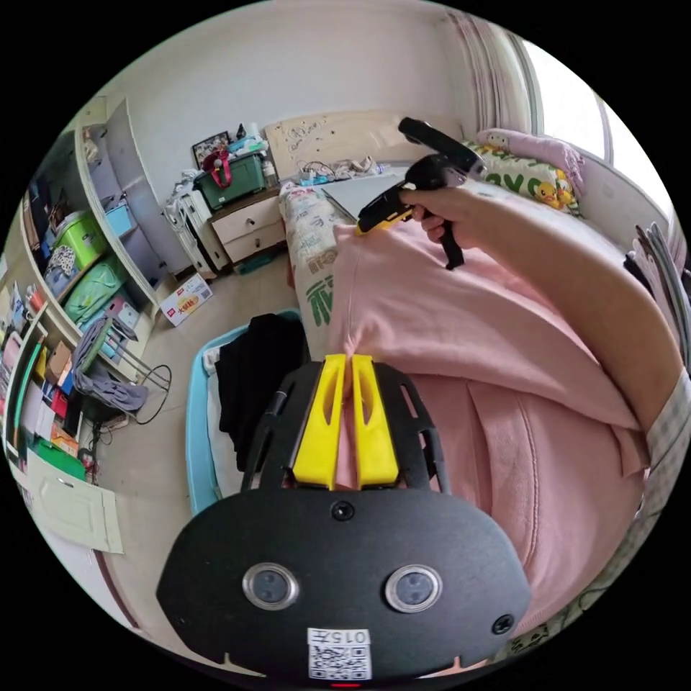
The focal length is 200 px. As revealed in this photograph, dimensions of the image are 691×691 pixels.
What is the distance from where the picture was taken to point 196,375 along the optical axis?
0.794 metres

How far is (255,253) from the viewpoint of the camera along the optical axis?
2.211 metres

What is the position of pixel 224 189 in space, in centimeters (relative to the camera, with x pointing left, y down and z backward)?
(152.4, -200.9, -173.4)

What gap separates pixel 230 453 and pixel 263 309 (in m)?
1.431

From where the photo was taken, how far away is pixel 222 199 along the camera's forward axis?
181.1 centimetres

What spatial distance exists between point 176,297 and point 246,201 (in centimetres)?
141.2

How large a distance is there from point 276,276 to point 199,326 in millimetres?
1025

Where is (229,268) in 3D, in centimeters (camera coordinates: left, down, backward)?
(161.2, -114.1, -235.9)

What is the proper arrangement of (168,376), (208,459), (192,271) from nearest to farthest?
(208,459) → (168,376) → (192,271)

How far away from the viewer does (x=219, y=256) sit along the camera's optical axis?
7.098 ft

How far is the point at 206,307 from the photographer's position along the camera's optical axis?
202.2 centimetres

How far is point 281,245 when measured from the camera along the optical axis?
223.7cm

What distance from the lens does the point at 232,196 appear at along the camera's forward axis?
6.035 ft

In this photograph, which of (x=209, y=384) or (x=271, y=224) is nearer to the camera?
(x=209, y=384)

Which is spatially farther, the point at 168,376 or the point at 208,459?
the point at 168,376

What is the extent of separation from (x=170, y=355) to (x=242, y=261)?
1417 millimetres

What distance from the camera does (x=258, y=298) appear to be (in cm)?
191.0

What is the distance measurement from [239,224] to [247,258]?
1.501ft

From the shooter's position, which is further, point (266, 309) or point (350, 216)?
point (266, 309)

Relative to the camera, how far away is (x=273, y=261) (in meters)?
2.313

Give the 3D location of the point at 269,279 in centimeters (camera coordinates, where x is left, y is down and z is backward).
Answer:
(87.1, -80.1, -207.9)

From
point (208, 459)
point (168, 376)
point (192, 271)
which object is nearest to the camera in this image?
point (208, 459)

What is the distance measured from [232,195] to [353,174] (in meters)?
1.523
